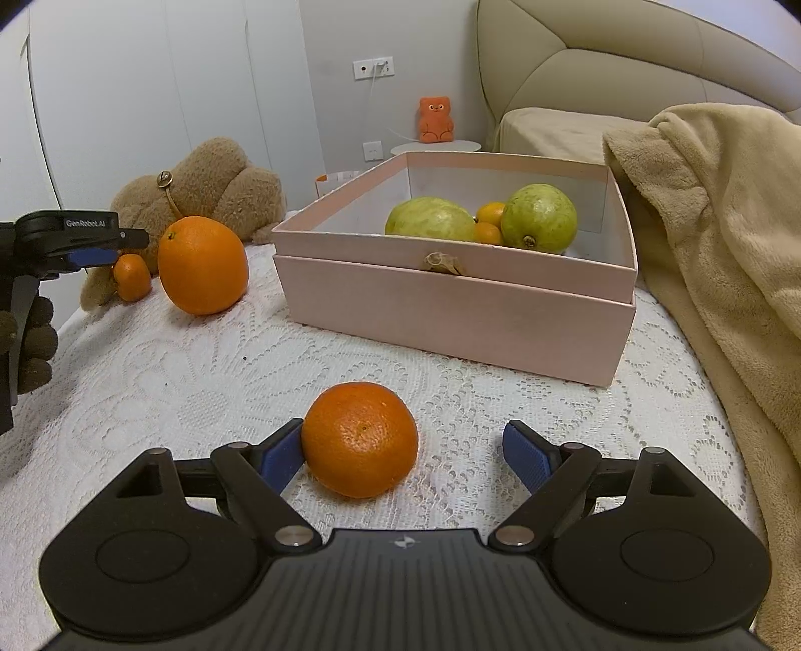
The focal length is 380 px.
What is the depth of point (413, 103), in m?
1.358
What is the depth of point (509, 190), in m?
0.317
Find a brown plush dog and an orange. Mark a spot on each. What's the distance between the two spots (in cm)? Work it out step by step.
Brown plush dog: at (215, 184), depth ≈ 31.0 cm
Orange: at (360, 430), depth ≈ 13.1 cm
Offset across the image ≈ 25.1 cm
Depth offset = 31.0 - 13.1 = 17.9 cm
Straight-line distance = √(offset across the image² + depth offset²) = √(25.1² + 17.9²) = 30.8 cm
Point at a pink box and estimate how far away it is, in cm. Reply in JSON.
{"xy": [560, 315], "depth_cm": 16.0}
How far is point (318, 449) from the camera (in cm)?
12.9
